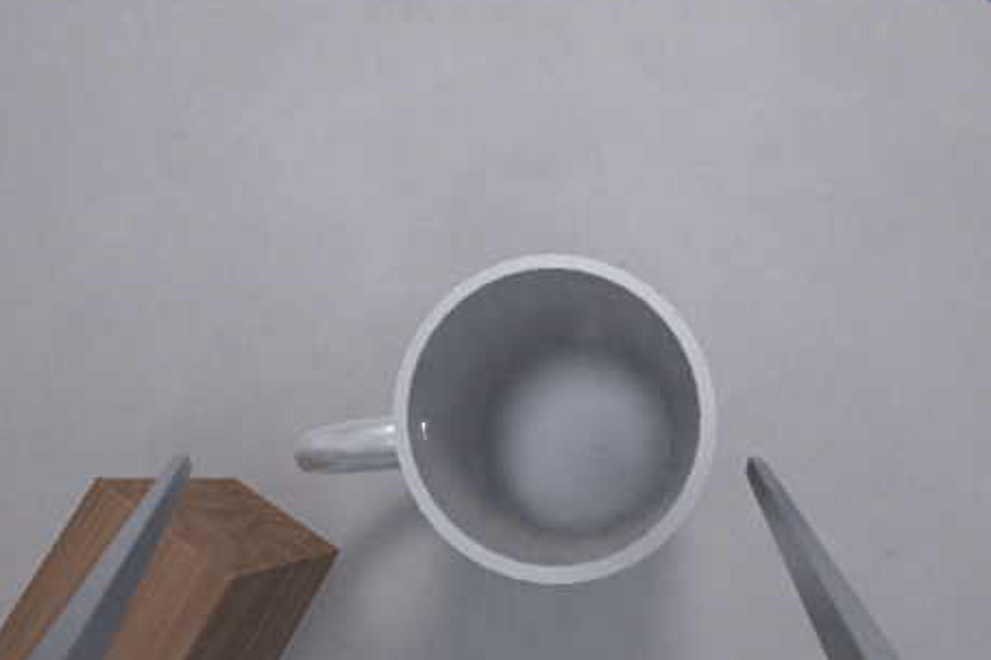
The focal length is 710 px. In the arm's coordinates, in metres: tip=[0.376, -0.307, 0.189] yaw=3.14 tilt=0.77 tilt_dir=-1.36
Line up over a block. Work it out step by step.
Block: pixel (181, 610)
Where the gripper would land if lowered straight down: (541, 470)
Offset right in the image: about -0.077 m
Offset up in the image: about -0.032 m
Image right, in the arm's axes = (cos(yaw), sin(yaw)) = (cos(3.14), sin(3.14)) = (-1.000, 0.002)
Image up, in the arm's axes = (-sin(yaw), cos(yaw)) = (-0.002, -1.000)
Move = offset right * image right + offset up * image up = -0.077 * (-1.000, 0.002) + (-0.032) * (-0.002, -1.000) = (0.077, 0.032) m
Target = tip + move = (0.376, -0.307) + (0.077, 0.032) = (0.453, -0.275) m
Length of the move = sqrt(0.077^2 + 0.032^2) = 0.083 m
Lined up before moving (within 0.02 m)? 0.083 >= 0.02, so no
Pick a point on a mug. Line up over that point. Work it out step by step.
Mug: pixel (543, 421)
Where the gripper would land if lowered straight down: (541, 470)
Offset right in the image: about 0.001 m
Offset up in the image: about 0.015 m
Image right, in the arm's axes = (cos(yaw), sin(yaw)) = (cos(3.14), sin(3.14)) = (-1.000, 0.002)
Image up, in the arm's axes = (-sin(yaw), cos(yaw)) = (-0.002, -1.000)
Move = offset right * image right + offset up * image up = 0.001 * (-1.000, 0.002) + 0.015 * (-0.002, -1.000) = (-0.001, -0.015) m
Target = tip + move = (0.376, -0.307) + (-0.001, -0.015) = (0.375, -0.322) m
Length of the move = sqrt((-0.001)^2 + (-0.015)^2) = 0.015 m
Lined up before moving (within 0.02 m)? 0.015 < 0.02, so yes
